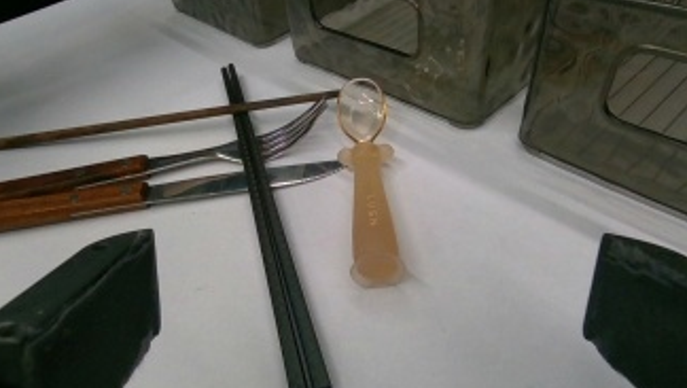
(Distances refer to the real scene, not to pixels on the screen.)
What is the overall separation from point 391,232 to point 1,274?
18.8cm

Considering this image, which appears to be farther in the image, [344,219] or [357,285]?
[344,219]

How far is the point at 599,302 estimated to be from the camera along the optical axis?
0.084 metres

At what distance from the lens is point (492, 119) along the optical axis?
0.249 m

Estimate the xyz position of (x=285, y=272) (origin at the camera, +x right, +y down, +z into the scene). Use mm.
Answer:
(-24, 32, 187)

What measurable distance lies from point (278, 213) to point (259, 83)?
130mm

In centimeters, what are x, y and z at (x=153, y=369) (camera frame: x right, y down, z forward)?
(-7.1, 6.6, 16.7)

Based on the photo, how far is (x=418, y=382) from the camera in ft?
0.500

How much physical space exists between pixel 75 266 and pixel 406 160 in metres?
0.182

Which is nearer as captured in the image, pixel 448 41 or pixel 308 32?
pixel 448 41

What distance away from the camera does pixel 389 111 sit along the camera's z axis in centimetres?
26.7

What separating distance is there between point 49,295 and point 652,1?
0.620 ft

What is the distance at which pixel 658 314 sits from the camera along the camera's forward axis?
7.3 centimetres

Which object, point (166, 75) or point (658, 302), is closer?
point (658, 302)

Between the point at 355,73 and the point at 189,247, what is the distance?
147 mm

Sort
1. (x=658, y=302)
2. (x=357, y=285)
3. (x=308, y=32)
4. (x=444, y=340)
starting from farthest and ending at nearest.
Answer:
(x=308, y=32)
(x=357, y=285)
(x=444, y=340)
(x=658, y=302)

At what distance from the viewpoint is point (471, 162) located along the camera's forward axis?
0.748 feet

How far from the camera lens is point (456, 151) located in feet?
0.769

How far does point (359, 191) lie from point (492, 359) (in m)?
0.088

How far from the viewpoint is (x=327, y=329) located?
171mm

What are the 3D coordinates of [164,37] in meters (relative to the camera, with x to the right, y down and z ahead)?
(-0.152, -0.133, 0.388)

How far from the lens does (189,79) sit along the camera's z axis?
329 mm

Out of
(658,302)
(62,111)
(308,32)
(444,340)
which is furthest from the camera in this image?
(62,111)
